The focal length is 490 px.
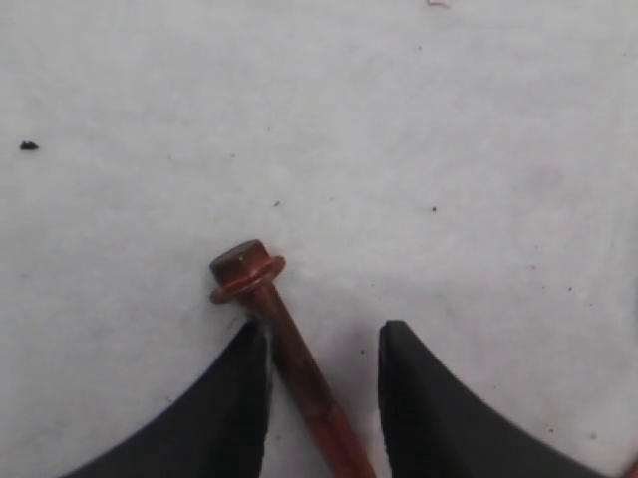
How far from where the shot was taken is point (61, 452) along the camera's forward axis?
0.425 ft

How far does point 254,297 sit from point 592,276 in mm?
100

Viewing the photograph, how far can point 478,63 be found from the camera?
13.6 cm

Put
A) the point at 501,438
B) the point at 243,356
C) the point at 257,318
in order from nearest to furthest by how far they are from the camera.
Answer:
the point at 501,438, the point at 243,356, the point at 257,318

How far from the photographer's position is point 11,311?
12.5cm

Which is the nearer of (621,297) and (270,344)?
(270,344)

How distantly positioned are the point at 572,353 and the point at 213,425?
118 millimetres

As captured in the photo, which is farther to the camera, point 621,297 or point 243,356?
point 621,297

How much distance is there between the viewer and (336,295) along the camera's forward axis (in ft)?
0.446

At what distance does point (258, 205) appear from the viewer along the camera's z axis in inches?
5.16

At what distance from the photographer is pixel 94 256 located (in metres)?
0.127

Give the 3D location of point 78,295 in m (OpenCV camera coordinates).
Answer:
(-0.063, 0.020, 0.127)

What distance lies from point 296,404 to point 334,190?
5.8cm

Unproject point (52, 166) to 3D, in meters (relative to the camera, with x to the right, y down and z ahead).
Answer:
(-0.068, -0.013, 0.124)

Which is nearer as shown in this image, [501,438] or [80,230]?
[501,438]

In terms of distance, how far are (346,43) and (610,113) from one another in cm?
7.9

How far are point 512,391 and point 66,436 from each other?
124 millimetres

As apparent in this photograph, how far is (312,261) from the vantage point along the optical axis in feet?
0.440

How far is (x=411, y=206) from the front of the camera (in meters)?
0.137

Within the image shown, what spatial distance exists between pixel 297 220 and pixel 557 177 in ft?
0.249

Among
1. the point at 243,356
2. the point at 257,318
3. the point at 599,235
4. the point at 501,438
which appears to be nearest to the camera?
the point at 501,438

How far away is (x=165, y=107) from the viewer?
0.126 metres

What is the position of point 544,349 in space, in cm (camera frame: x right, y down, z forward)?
(6.5, 3.9, 14.6)
